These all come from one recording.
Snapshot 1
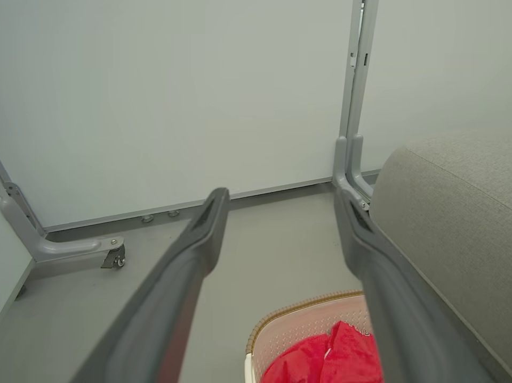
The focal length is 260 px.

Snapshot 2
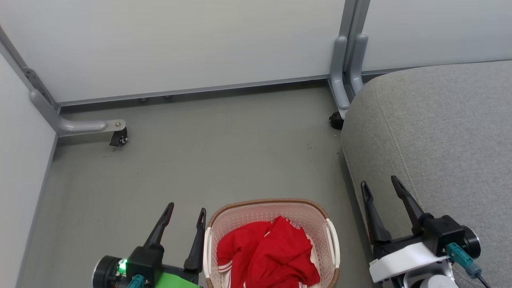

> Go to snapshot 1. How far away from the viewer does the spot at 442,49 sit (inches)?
31.3 inches.
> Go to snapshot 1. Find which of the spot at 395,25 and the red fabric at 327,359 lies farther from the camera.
The spot at 395,25.
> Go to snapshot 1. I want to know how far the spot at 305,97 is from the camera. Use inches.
30.7 inches.
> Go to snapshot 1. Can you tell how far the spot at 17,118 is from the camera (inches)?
24.5 inches.
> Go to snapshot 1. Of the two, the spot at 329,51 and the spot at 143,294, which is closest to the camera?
The spot at 143,294.
